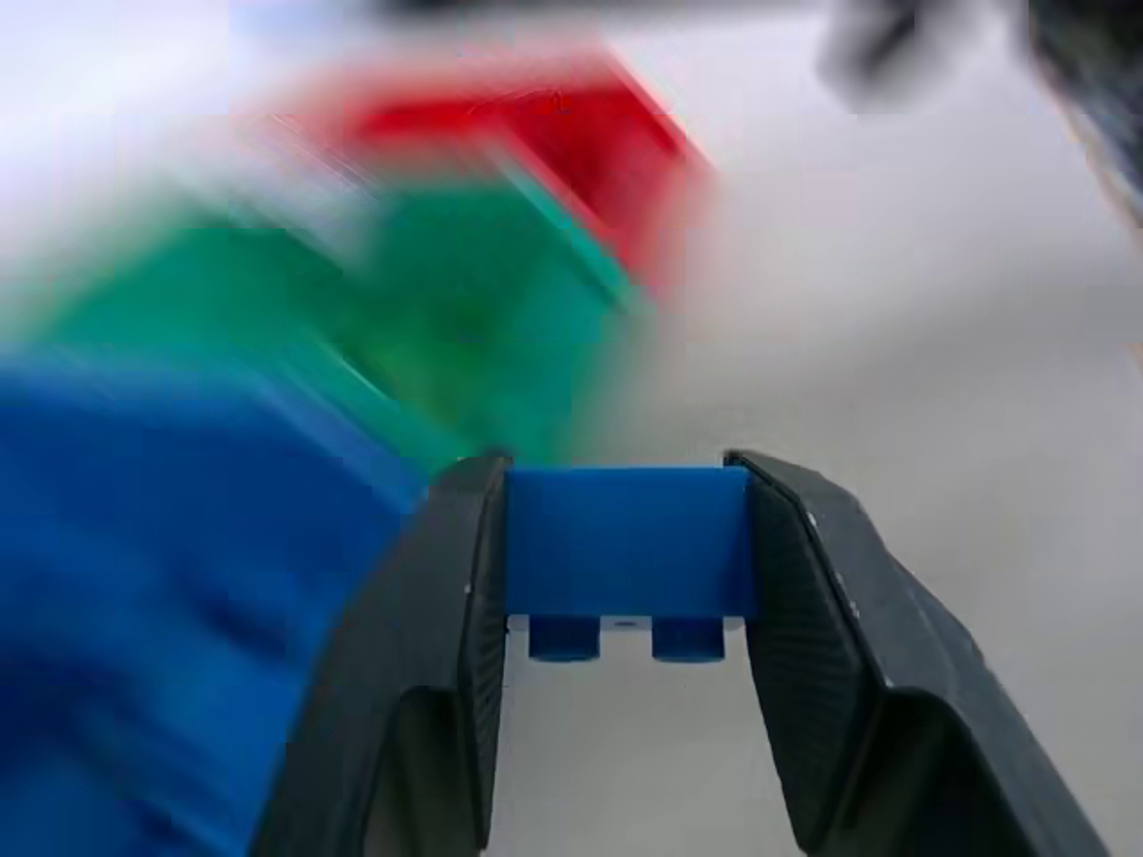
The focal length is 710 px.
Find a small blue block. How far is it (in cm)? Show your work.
Location: (627, 538)
Edge pixels: (631, 468), (631, 616)
Apparent size = 616 − 468 = 148 px
True size ≈ 1.9 cm
Distance from the camera = focal length × true size / apparent size = 710 × 1.9 / 148 = 9.1 cm
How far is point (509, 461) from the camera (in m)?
0.100
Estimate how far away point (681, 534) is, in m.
0.092
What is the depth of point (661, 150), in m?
0.305
